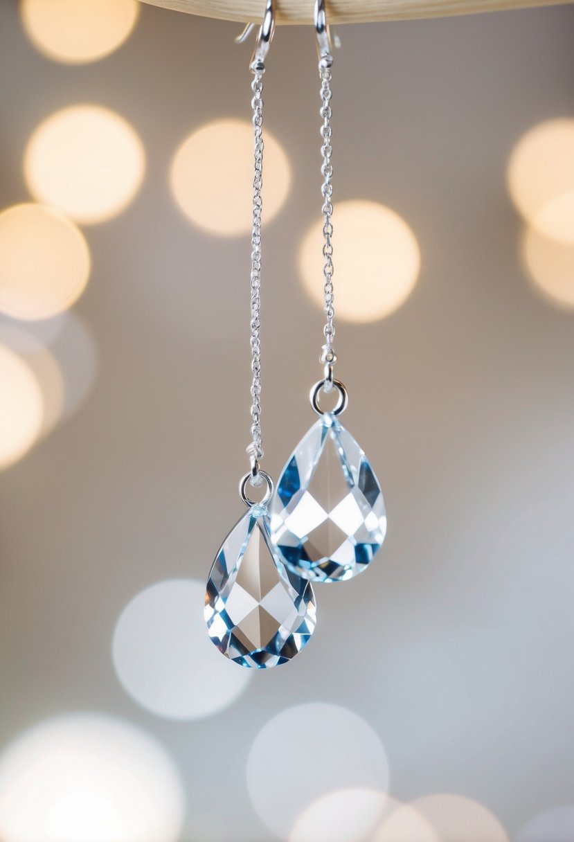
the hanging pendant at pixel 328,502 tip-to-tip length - 0.022 m
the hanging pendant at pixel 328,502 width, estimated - 0.012 m
